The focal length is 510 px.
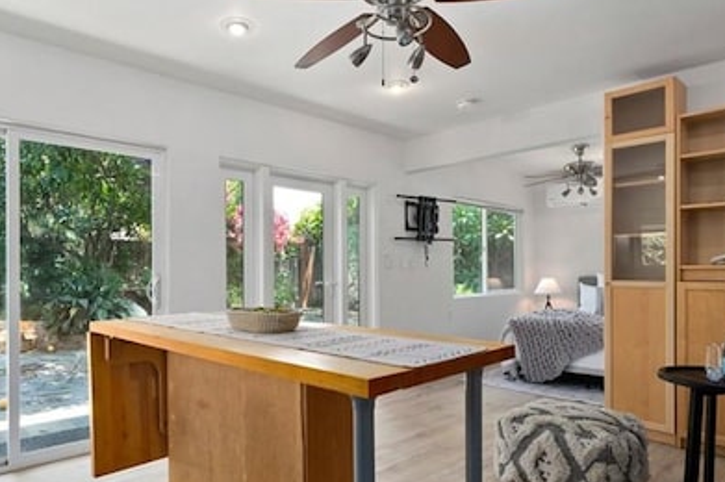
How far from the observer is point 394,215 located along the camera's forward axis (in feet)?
17.3

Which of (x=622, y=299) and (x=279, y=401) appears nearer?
(x=279, y=401)

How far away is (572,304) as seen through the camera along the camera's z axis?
7612 mm

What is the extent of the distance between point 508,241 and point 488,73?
171 inches

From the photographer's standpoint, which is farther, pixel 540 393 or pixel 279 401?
pixel 540 393

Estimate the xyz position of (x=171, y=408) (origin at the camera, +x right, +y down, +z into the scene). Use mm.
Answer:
(-848, 742, 2117)

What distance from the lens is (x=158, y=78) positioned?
11.1 feet

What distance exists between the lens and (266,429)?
1695mm

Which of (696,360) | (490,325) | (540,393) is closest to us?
(696,360)

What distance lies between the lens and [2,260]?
2703 mm

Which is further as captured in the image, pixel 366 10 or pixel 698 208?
pixel 698 208

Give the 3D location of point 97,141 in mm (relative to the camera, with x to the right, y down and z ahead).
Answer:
(-1727, -640, 3128)

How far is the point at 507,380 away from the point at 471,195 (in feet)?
8.15

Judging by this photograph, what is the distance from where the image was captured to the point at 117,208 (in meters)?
3.24

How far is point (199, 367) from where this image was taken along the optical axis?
1.98m

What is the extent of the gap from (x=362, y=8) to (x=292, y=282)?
2.43 m

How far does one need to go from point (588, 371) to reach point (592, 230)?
3.25 meters

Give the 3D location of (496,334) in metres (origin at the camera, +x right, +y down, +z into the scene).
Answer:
(1.77, 1.29, 7.09)

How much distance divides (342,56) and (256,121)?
1.10m

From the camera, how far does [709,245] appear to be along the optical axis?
11.9 ft

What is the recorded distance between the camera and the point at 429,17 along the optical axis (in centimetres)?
186

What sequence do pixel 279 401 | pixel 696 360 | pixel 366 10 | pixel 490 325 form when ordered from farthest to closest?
pixel 490 325, pixel 696 360, pixel 366 10, pixel 279 401

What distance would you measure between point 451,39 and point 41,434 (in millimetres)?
3125
